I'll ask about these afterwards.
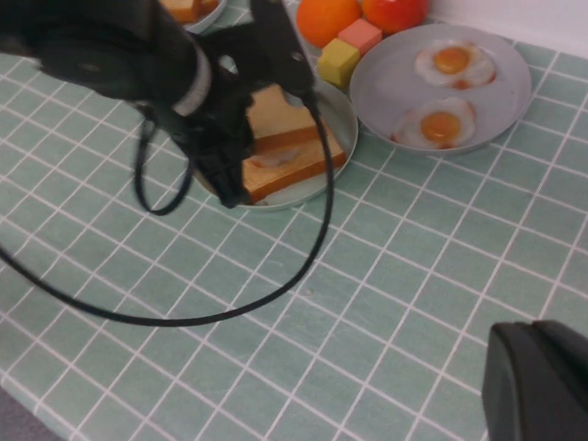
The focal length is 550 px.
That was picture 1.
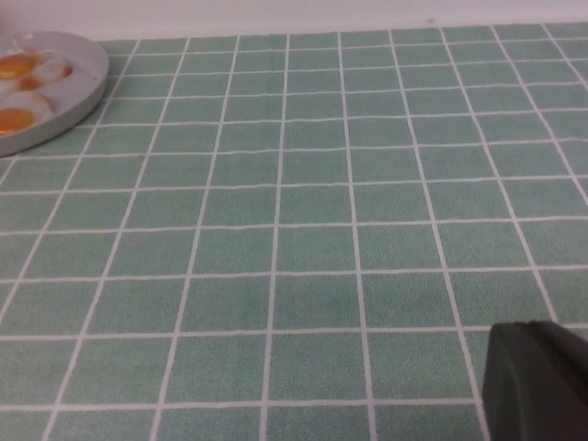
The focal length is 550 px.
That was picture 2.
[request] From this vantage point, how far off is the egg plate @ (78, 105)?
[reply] 0.423 meters
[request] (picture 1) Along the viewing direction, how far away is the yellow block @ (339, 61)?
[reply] 0.614 meters
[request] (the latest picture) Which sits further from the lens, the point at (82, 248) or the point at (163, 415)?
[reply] the point at (82, 248)
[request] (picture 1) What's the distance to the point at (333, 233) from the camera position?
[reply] 0.544 meters
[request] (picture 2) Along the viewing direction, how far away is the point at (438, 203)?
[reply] 0.342 meters
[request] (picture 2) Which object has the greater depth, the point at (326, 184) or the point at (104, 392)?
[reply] the point at (326, 184)
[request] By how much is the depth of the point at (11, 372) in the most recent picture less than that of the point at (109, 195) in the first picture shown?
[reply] 0.355 meters
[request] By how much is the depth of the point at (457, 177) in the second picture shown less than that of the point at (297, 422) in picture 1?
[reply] 0.092 meters
